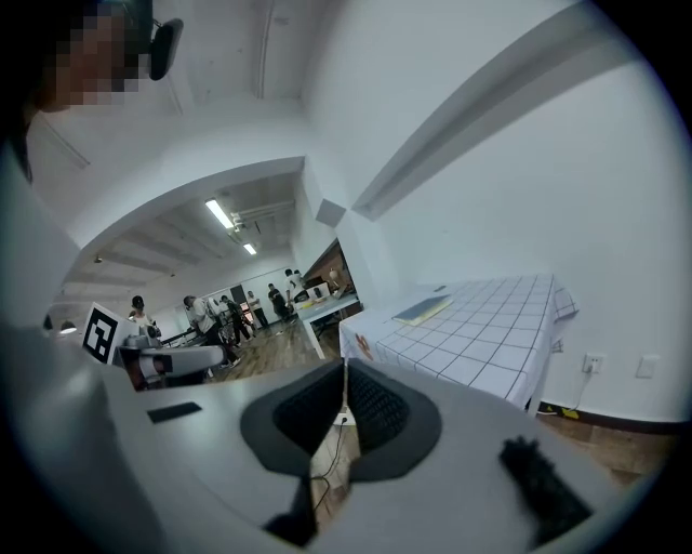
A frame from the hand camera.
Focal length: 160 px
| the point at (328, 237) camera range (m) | 2.10 |
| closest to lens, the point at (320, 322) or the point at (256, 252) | point at (320, 322) |
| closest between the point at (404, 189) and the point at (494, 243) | point at (494, 243) |
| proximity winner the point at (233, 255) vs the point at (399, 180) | point at (399, 180) |
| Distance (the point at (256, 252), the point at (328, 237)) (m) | 4.18 |
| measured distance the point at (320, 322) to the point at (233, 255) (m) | 4.20 |
